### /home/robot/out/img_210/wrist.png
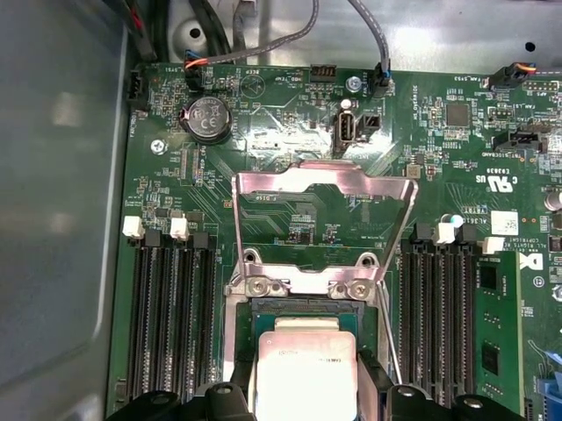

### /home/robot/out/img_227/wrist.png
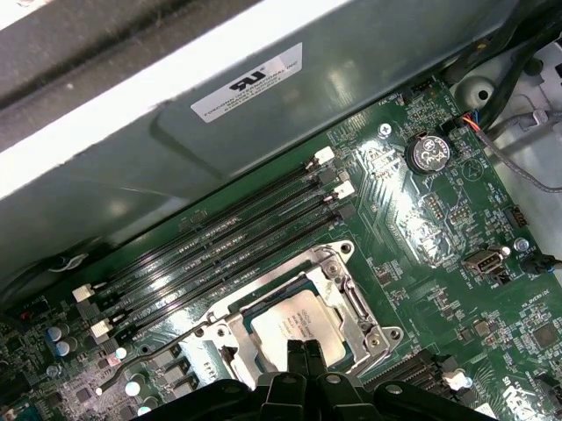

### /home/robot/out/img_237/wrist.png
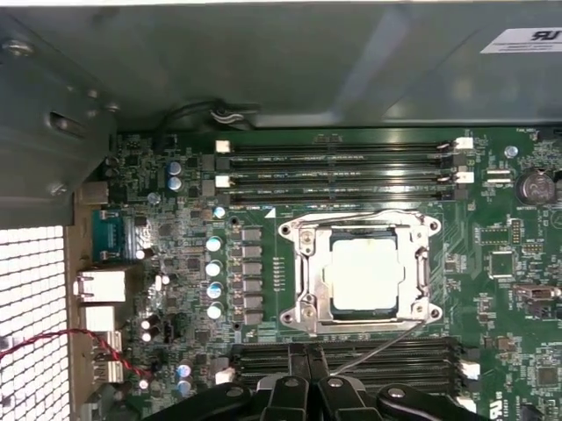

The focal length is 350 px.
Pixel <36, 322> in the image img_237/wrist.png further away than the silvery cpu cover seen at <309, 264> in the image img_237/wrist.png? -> no
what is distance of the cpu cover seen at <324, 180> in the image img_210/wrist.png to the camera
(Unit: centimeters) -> 11.3 cm
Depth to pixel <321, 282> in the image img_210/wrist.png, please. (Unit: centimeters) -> 15.6 cm
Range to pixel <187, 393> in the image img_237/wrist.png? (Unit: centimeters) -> 21.7 cm
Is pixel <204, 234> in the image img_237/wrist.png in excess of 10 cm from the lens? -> yes
